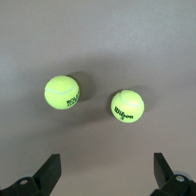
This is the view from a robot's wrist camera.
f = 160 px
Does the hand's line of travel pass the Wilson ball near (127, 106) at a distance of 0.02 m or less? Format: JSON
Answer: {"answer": false}
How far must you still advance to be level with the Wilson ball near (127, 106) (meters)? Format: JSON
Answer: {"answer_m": 0.144}
